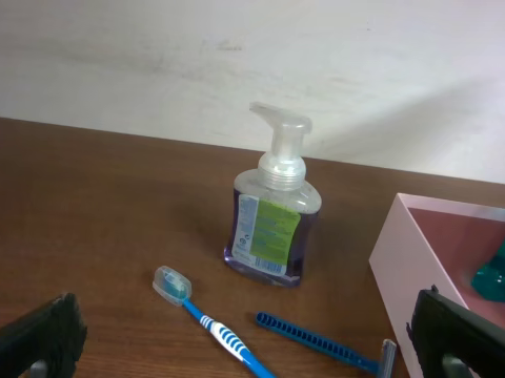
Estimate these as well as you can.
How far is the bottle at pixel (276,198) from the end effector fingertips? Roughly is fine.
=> 20 centimeters
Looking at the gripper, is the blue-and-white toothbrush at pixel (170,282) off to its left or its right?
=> left
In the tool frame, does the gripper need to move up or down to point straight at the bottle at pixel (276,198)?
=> down
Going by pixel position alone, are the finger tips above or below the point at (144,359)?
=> above
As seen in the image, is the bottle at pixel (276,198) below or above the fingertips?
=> above
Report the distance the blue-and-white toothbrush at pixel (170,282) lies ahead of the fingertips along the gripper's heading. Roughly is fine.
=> 16 centimeters
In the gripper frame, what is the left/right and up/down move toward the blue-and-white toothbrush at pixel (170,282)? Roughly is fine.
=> left by 7 centimeters / down by 13 centimeters
